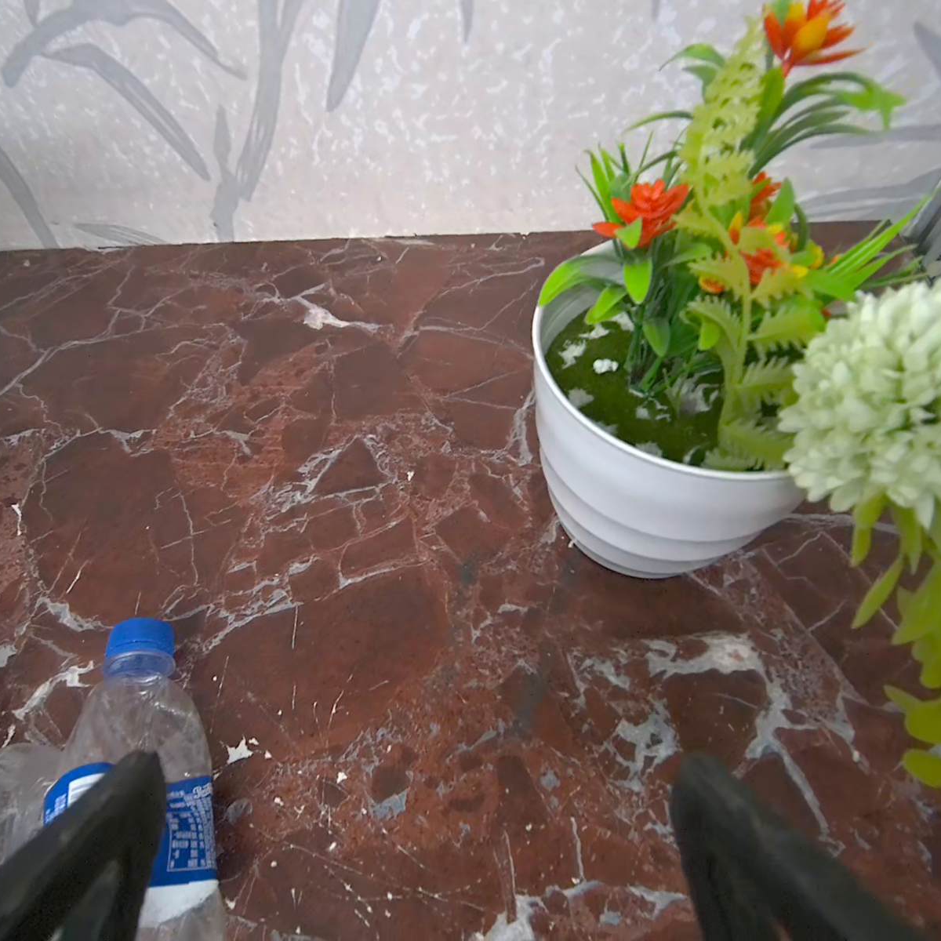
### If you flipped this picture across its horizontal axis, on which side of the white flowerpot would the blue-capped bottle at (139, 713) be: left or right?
left

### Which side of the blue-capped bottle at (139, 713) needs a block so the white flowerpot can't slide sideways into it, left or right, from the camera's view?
right

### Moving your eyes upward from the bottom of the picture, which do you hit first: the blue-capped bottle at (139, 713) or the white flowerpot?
the blue-capped bottle

